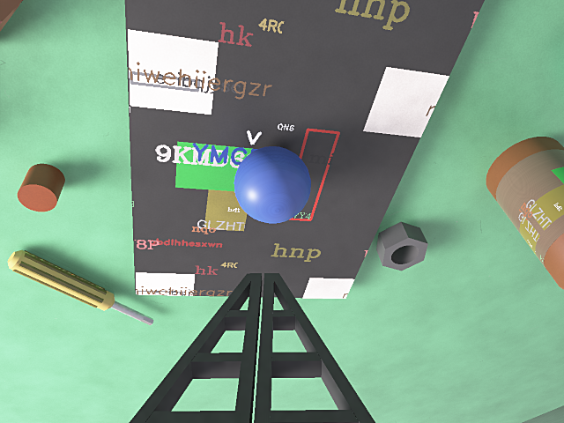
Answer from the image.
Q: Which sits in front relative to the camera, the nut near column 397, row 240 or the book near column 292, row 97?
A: book
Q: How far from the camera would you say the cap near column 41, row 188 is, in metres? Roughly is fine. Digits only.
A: 0.24
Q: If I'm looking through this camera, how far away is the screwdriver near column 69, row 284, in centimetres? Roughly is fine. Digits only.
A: 31
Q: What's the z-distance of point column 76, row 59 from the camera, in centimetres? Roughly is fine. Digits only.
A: 22
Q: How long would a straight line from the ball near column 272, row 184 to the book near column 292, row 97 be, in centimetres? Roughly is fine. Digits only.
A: 5
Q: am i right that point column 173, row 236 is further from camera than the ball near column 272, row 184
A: yes
